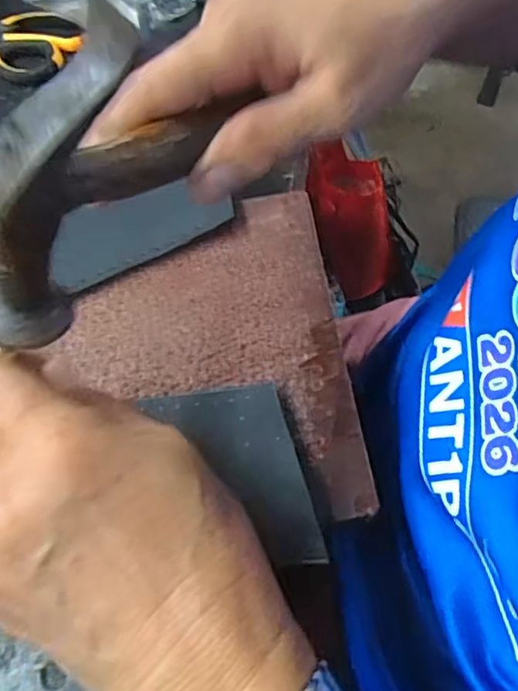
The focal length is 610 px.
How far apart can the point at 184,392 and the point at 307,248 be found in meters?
0.097

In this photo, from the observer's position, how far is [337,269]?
861 millimetres

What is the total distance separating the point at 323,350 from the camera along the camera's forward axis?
29.4 centimetres

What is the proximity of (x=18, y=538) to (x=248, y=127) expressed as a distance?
14.3 centimetres

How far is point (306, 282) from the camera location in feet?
1.025

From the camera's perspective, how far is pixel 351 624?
0.343m

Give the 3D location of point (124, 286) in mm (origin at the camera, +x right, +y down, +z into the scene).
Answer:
(-66, -34, 323)

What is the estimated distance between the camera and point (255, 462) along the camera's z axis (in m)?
0.266

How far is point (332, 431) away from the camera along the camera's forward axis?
0.276 m

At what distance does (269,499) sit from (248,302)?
99 mm

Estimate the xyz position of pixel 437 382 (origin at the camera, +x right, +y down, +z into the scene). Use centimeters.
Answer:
(7.1, 1.2, 23.7)

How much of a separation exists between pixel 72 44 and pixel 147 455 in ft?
1.327

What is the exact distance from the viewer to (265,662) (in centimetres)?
19.9

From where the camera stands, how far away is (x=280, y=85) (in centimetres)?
20.6

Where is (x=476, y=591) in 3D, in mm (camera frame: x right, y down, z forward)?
(81, 85, 230)

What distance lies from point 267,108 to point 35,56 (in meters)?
0.355

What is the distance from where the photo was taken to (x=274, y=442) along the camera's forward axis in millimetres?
268
